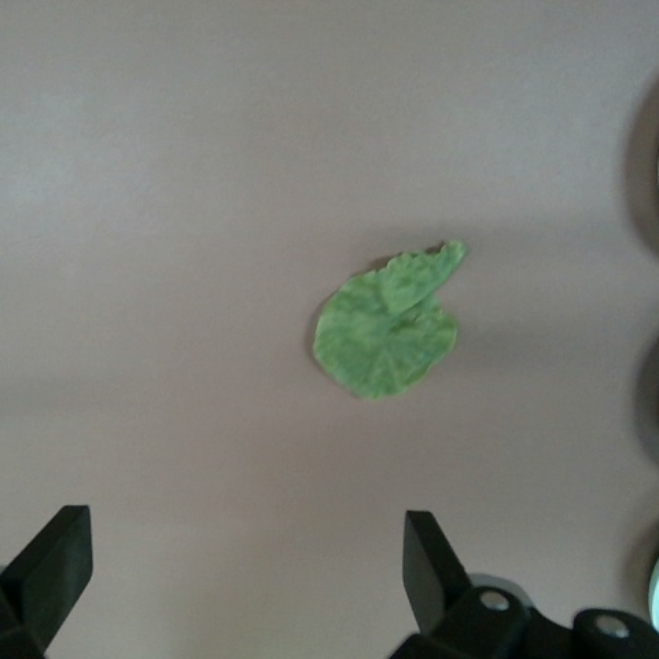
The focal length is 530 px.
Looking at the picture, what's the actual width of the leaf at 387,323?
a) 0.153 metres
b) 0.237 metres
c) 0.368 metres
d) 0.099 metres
d
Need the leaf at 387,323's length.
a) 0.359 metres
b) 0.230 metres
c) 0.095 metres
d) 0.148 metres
d
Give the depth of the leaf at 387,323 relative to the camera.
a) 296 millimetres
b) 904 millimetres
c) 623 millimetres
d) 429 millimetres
d
